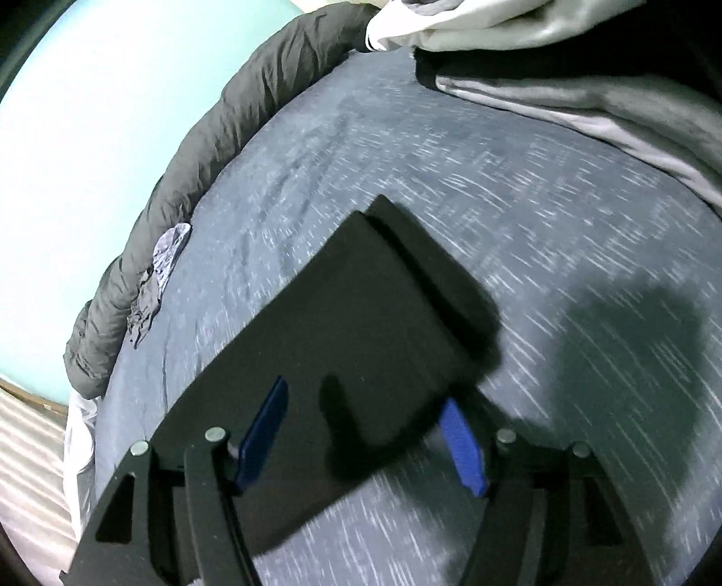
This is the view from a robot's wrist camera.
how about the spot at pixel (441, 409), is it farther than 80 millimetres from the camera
Yes
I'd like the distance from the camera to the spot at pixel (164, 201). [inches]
22.9 inches, roughly.
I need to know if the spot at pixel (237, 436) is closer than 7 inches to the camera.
Yes
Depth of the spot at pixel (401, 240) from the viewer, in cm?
Somewhere near 14.3 centimetres.
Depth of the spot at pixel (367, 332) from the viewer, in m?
It's 0.131 metres away.
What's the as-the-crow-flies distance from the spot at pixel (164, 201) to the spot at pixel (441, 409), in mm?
Close to 817 millimetres.
